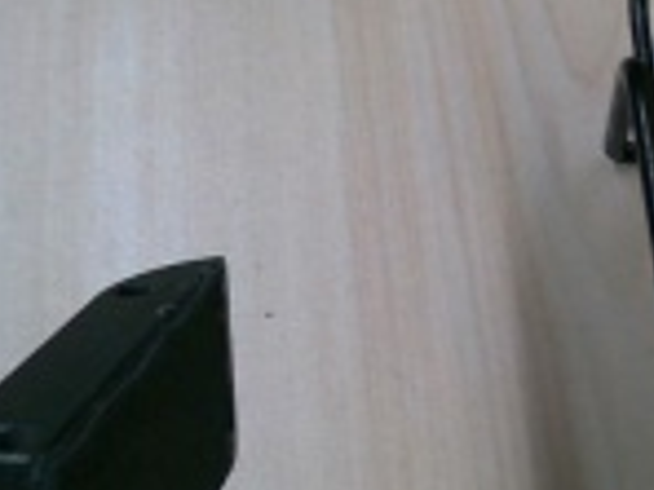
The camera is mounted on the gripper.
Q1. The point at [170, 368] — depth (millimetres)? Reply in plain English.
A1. Seen from the camera, the point at [170, 368] lies at a depth of 83 millimetres.

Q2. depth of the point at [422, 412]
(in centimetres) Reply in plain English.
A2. Along the camera's viewing axis, the point at [422, 412] is 17.2 centimetres out.

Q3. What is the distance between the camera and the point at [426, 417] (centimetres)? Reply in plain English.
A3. In camera coordinates, the point at [426, 417] has a depth of 17.2 centimetres.

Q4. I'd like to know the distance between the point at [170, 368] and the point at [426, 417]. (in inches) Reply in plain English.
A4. A string stretched from the point at [170, 368] to the point at [426, 417] would measure 3.8 inches.

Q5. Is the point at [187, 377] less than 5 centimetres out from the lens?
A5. no

